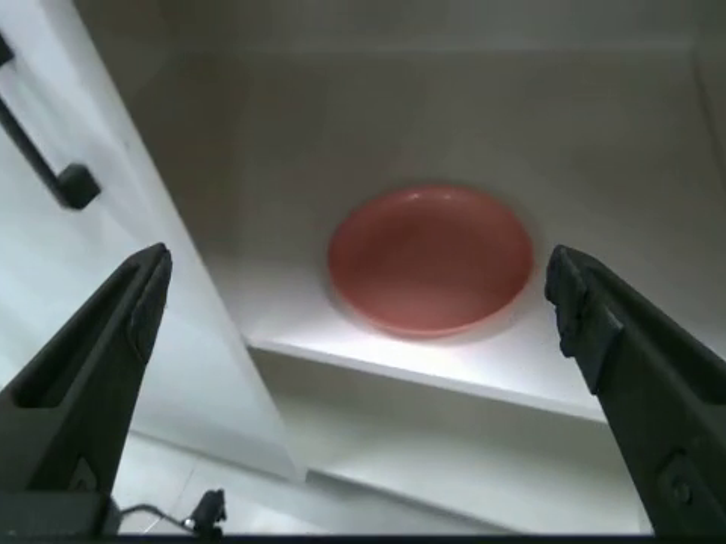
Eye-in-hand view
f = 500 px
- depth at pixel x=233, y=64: 68 centimeters
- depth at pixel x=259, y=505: 66 centimeters
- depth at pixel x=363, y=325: 41 centimeters
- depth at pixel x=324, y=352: 41 centimeters
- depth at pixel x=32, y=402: 7 centimeters
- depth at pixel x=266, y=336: 43 centimeters
